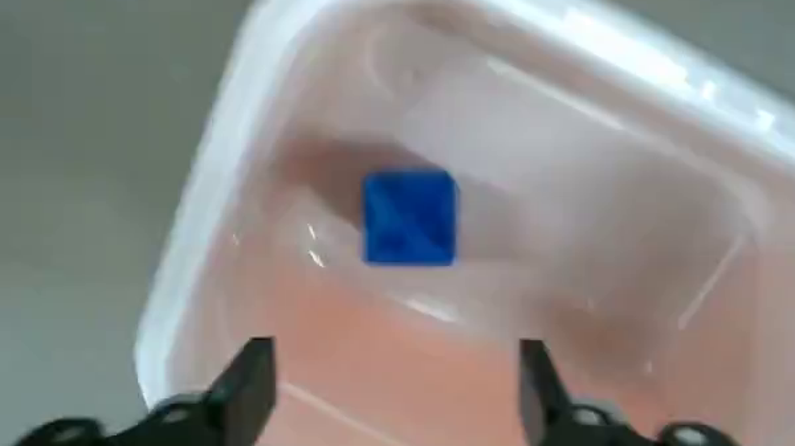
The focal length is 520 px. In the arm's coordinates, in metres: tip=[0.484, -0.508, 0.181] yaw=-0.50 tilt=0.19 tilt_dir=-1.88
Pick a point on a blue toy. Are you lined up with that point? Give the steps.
Blue toy: at (410, 217)
Spot straight below the gripper: (406, 193)
Offset right in the image ≈ 0.002 m
Offset up in the image ≈ -0.014 m
Image right, in the arm's axes = (cos(yaw), sin(yaw)) = (cos(-0.50), sin(-0.50)) = (0.878, -0.479)
Image up, in the arm's axes = (-sin(yaw), cos(yaw)) = (0.479, 0.878)
Move = offset right × image right + offset up × image up = 0.002 × (0.878, -0.479) + (-0.014) × (0.479, 0.878) = (-0.005, -0.013) m
New position = tip + move = (0.484, -0.508) + (-0.005, -0.013) = (0.479, -0.521) m
Length of the move = √((-0.005)² + (-0.013)²) = 0.014 m
Lined up (within 0.02 m)? 0.014 < 0.02, so yes
